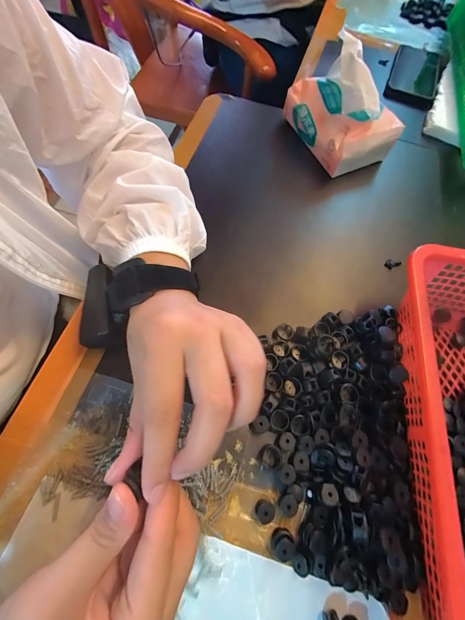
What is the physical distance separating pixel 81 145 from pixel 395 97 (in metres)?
0.50

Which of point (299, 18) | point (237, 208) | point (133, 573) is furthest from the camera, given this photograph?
point (299, 18)

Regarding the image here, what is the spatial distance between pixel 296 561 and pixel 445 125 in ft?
1.87

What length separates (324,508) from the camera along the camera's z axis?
0.21 meters

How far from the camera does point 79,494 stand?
8.59 inches

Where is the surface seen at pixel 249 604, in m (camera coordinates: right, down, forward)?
(0.013, 0.200, 0.200)

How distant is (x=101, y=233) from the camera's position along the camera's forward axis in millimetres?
243

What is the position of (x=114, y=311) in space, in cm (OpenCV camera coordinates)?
(-9.8, -0.1, 23.0)

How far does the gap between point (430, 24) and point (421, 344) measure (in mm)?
764

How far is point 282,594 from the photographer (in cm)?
20.1

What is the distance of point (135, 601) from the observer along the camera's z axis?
136 mm

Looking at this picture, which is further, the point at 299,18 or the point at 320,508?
the point at 299,18

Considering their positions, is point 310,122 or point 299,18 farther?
point 299,18

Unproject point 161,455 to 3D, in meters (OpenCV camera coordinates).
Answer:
(-0.034, 0.071, 0.142)

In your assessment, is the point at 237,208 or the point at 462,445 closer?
the point at 462,445

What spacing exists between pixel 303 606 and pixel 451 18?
97.8 centimetres

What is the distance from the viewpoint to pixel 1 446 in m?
0.23

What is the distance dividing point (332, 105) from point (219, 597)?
1.609 ft

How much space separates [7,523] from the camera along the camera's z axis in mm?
213

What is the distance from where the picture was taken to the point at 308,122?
32.9 cm

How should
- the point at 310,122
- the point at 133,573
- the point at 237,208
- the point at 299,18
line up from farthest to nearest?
1. the point at 299,18
2. the point at 237,208
3. the point at 310,122
4. the point at 133,573

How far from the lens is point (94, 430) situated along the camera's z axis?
23.2cm

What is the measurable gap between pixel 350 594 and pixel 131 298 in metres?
0.26
